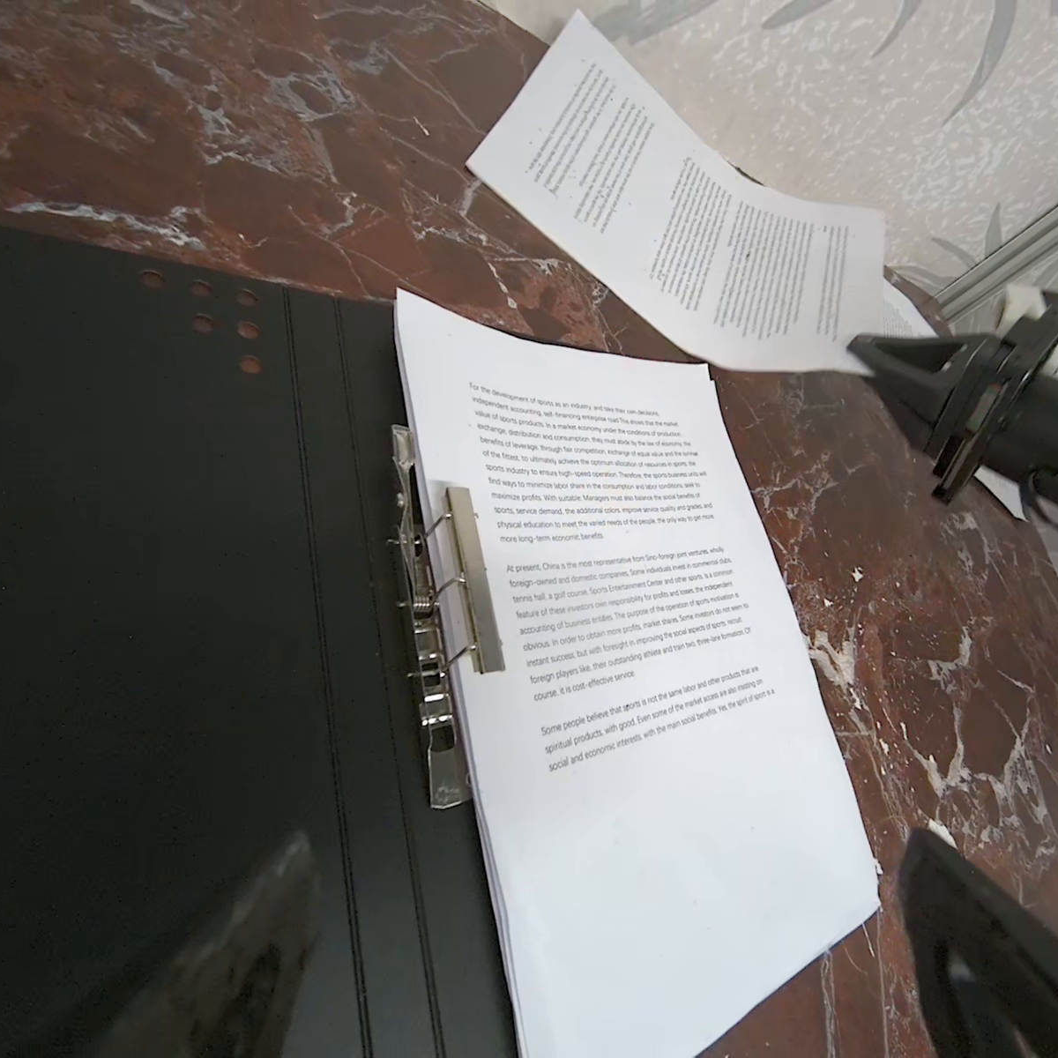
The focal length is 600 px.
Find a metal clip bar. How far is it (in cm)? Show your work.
Pixel: (473, 578)
Edges: (459, 487), (491, 671)
Span in pixels = √((491 − 459)² + (671 − 487)²) = 187 px
Real span ≈ 6.8 cm
Distance = focal length × real span / span in pixels = 600 × 6.8 / 187 = 21.8 cm
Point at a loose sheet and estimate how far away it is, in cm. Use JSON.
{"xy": [677, 210], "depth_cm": 47.5}
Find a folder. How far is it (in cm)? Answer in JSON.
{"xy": [36, 549], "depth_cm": 17.1}
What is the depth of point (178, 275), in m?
0.226
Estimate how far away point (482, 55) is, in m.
0.401
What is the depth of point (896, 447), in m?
0.548
